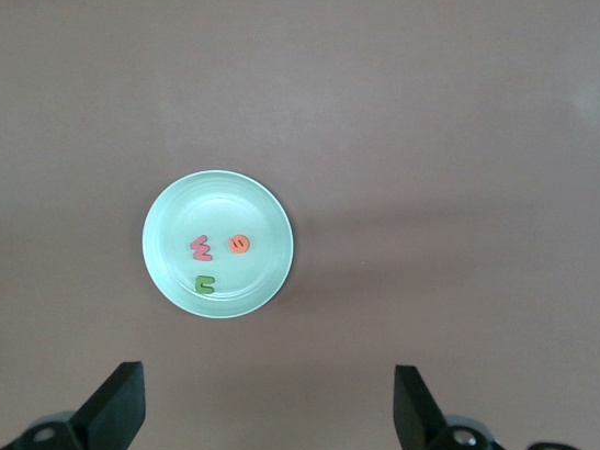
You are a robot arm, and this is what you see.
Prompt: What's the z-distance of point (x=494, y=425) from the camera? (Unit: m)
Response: 0.614

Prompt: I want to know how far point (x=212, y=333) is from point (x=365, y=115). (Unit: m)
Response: 0.367

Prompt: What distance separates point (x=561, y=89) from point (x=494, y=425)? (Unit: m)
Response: 0.477

